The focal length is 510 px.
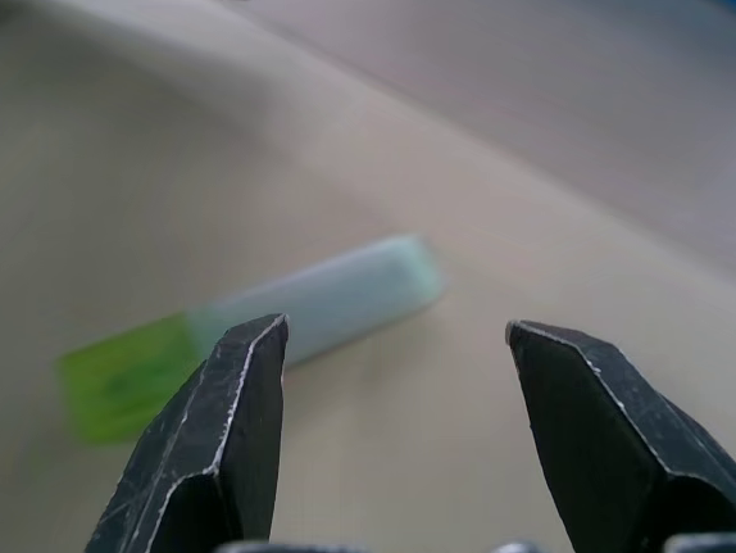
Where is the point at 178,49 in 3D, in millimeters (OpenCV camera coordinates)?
(-72, -86, 190)

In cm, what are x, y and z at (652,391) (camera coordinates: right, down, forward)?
(3.9, 1.6, 6.9)

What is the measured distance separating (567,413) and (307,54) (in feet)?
0.565

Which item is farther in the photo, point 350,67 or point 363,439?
point 350,67

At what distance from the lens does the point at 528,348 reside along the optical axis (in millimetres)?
95

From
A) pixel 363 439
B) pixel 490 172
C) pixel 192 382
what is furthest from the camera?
pixel 490 172

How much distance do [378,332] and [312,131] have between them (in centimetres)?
8.1

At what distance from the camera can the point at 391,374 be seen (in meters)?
0.142

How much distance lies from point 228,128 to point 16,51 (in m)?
0.084

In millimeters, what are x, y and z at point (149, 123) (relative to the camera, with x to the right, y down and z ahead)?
(-76, -53, 175)

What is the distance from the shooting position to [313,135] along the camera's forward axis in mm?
182

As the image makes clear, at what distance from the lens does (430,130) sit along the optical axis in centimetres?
19.3

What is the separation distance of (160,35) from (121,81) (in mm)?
26

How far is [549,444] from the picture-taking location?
0.085m

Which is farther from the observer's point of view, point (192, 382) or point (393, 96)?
point (393, 96)

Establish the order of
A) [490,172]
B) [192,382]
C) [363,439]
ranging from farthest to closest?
[490,172] > [363,439] > [192,382]

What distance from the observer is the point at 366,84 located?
0.650ft

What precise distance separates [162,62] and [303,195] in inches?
3.08

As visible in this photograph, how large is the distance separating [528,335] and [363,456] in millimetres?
56

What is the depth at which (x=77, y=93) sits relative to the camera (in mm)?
176

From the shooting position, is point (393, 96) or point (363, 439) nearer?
point (363, 439)

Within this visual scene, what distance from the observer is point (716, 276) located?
7.25 inches

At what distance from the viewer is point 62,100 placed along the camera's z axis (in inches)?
6.85
